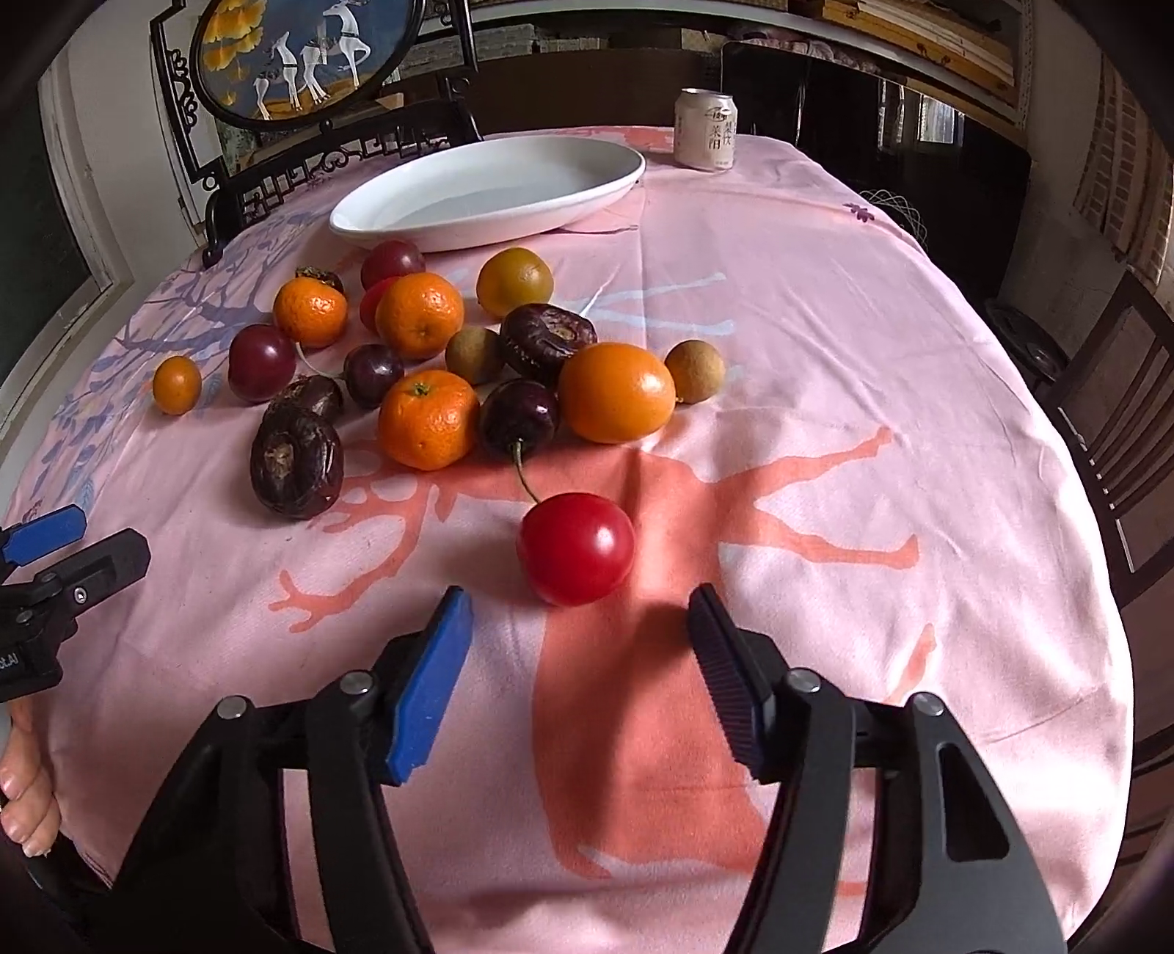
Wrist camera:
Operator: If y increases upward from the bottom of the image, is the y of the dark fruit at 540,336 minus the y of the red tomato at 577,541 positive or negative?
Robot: positive
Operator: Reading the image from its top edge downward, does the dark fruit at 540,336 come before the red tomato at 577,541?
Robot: yes
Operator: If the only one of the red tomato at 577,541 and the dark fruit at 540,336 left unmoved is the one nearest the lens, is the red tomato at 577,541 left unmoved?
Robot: yes
